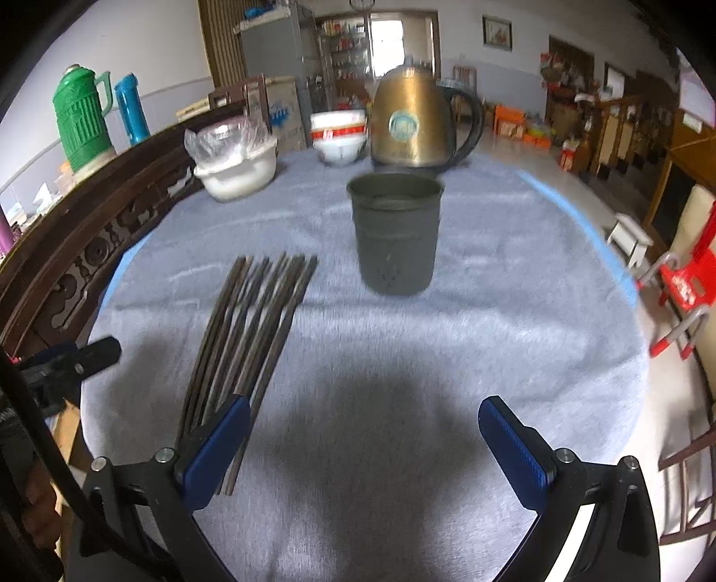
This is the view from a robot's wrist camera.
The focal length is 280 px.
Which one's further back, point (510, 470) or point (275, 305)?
Point (275, 305)
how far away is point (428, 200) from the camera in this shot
0.187 m
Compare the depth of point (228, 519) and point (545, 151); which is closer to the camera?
Point (228, 519)
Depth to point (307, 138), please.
2.306 m
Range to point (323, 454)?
0.175 m
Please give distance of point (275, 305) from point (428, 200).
0.171 m
